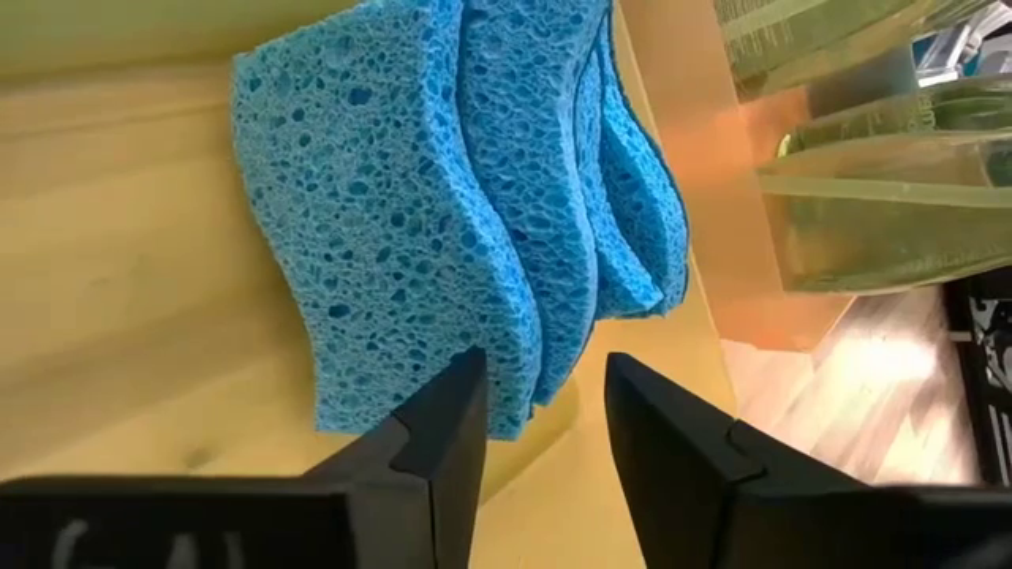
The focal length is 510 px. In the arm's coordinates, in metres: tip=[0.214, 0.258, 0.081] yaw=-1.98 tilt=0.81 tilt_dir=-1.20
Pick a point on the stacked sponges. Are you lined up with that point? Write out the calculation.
Stacked sponges: at (459, 206)
Spot straight below the gripper: (527, 378)
Error right in the image ≈ -0.019 m
Error up in the image ≈ 0.036 m
Image right, in the arm's axes = (cos(yaw), sin(yaw)) = (cos(-1.98), sin(-1.98)) = (-0.398, -0.917)
Image up, in the arm's axes = (-sin(yaw), cos(yaw)) = (0.917, -0.398)
Move = error right × image right + error up × image up = -0.019 × (-0.398, -0.917) + 0.036 × (0.917, -0.398) = (0.041, 0.003) m
New position = tip + move = (0.214, 0.258) + (0.041, 0.003) = (0.255, 0.261) m
Length of the move = √(0.041² + 0.003²) = 0.041 m
Lined up (within 0.02 m)? 0.041 ≥ 0.02, so no
